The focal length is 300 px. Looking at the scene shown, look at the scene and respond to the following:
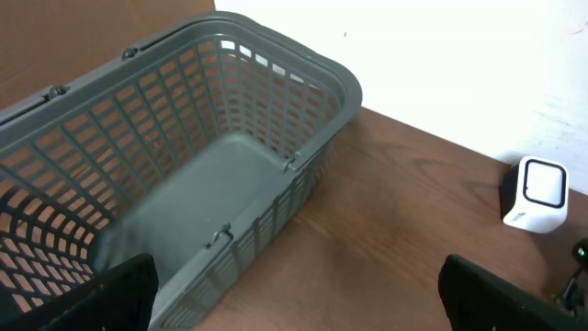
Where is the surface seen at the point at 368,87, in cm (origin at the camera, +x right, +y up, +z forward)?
(17.2, 18.4, 70.5)

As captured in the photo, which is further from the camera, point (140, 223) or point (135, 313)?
point (140, 223)

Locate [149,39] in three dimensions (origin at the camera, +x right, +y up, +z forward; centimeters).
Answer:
(-20.4, 17.6, 41.2)

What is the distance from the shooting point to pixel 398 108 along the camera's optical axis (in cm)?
70.9

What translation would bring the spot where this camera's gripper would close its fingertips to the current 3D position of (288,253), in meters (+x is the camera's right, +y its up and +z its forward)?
(-0.012, -0.123, 0.440)

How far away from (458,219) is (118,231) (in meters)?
0.63

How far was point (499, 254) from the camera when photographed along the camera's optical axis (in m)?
0.55

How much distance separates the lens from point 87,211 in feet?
1.51

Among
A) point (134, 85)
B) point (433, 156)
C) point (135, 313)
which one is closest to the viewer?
point (135, 313)

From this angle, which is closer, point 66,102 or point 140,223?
point 66,102

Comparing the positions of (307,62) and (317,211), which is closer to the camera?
(307,62)

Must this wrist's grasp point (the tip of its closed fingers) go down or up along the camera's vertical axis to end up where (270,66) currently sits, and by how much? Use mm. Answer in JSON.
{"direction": "up", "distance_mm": 186}

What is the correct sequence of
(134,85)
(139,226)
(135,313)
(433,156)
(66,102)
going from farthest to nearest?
(433,156) → (139,226) → (134,85) → (66,102) → (135,313)

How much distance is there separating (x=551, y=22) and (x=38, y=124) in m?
0.72

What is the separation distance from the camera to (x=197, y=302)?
344 mm

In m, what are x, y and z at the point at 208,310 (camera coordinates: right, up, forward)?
(-0.130, -0.213, 0.438)

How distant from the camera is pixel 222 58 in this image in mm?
495

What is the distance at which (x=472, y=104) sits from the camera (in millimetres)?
610

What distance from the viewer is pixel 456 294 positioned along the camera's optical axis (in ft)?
0.28

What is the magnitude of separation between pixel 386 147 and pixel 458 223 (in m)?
0.22

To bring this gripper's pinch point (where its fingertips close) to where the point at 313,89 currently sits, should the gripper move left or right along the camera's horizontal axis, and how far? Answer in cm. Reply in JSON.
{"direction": "right", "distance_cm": 2.7}

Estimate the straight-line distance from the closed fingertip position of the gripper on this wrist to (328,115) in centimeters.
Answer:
35.6

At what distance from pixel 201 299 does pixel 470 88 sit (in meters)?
0.60

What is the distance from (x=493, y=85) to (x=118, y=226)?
73.3 centimetres

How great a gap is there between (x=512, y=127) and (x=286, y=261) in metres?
0.53

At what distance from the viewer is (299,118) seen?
48.8cm

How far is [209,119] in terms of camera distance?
575 mm
